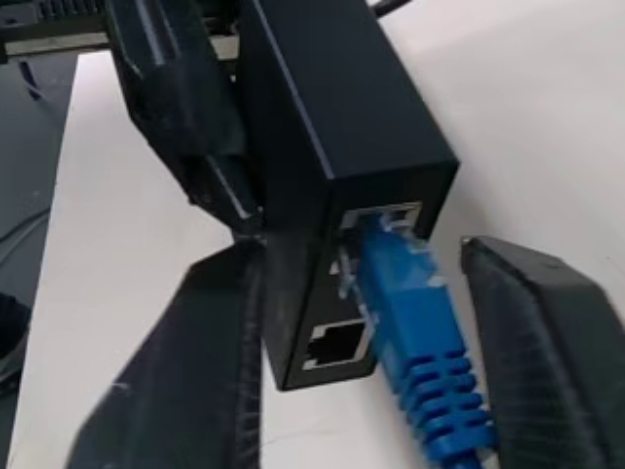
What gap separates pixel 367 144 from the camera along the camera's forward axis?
0.098 m

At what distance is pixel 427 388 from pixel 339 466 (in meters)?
0.109

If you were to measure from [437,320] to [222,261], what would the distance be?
0.027 m

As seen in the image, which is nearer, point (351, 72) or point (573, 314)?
point (573, 314)

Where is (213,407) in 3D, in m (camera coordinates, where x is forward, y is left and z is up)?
(0.065, 0.008, -0.015)

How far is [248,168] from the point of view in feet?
0.382

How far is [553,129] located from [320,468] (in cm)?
12.7

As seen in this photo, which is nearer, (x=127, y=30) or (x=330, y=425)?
(x=127, y=30)

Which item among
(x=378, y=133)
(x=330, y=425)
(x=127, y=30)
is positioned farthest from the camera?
(x=330, y=425)

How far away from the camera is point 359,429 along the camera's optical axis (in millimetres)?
196

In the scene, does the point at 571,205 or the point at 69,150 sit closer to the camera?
the point at 571,205

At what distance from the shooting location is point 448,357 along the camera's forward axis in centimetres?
9.3

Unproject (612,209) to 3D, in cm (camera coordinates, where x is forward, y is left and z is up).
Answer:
(21.6, -8.3, 0.7)

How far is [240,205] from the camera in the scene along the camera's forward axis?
0.373ft

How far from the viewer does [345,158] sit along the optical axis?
0.316 feet

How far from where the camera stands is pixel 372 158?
0.317 feet

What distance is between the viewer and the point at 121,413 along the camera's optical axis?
0.066 meters

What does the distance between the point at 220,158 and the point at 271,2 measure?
2.4 cm

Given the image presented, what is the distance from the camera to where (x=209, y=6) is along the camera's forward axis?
15.0 centimetres

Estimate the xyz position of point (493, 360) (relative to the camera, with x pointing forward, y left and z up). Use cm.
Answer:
(8.5, -2.0, -1.4)

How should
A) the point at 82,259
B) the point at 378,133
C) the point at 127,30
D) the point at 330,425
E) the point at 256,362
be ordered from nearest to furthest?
1. the point at 256,362
2. the point at 378,133
3. the point at 127,30
4. the point at 330,425
5. the point at 82,259

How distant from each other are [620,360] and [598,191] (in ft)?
0.532

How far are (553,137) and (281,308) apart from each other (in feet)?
0.498
